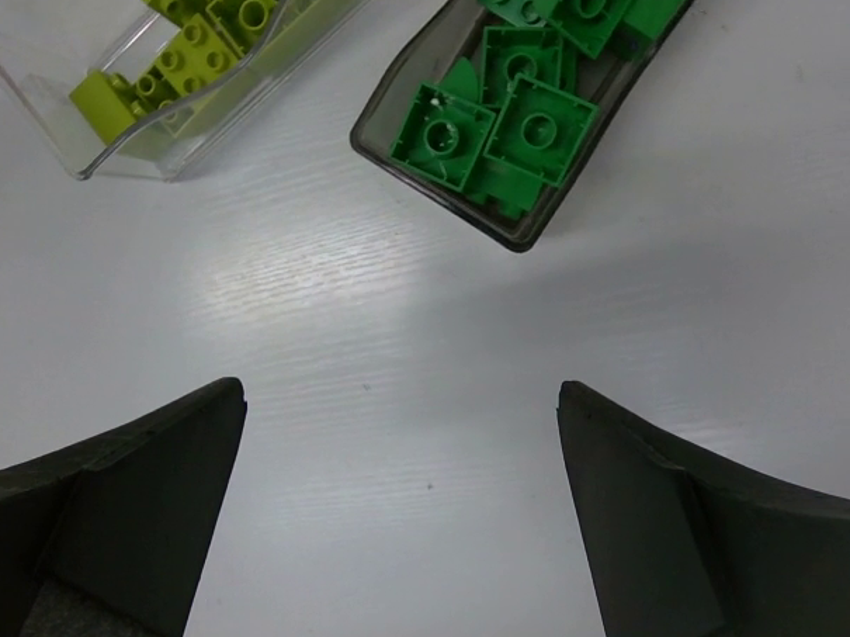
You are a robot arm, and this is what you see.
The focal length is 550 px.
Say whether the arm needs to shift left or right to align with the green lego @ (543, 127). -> Easy: right.
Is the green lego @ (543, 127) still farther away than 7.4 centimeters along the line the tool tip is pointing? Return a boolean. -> True
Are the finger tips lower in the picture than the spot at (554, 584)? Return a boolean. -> False.
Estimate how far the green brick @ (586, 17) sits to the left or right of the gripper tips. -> Should be 6.6 centimeters right.
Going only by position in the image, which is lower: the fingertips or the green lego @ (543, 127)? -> In the image, the fingertips appear lower than the green lego @ (543, 127).
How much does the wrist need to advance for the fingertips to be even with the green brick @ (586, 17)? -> That'd be 13.5 centimeters.
